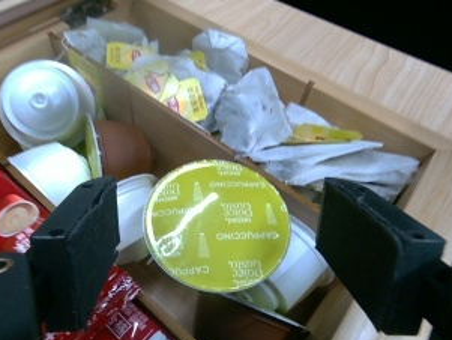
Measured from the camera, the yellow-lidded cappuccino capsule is twelve centimetres away.
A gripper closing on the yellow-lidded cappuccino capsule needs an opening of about five centimetres.
